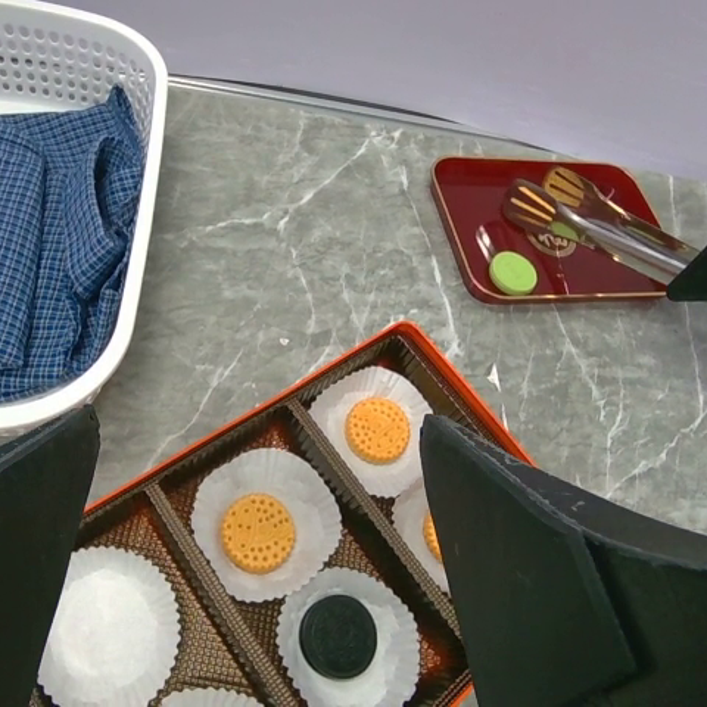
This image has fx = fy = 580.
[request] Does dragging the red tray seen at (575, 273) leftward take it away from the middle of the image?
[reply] no
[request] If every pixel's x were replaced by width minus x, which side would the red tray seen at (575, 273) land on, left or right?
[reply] left
